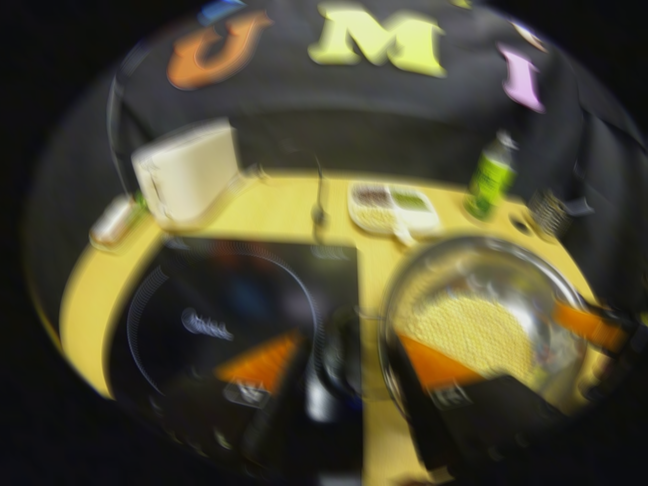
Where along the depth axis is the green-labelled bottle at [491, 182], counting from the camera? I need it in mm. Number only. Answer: 254
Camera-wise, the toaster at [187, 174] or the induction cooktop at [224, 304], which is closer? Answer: induction cooktop
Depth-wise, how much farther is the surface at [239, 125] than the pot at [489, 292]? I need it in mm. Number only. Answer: 267
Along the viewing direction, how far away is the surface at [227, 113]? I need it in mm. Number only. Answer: 421
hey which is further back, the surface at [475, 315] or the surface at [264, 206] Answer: surface at [264, 206]
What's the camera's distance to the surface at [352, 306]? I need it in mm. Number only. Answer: 173
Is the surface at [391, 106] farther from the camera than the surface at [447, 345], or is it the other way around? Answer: surface at [391, 106]
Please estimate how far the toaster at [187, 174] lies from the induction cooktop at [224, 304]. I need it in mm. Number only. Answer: 230
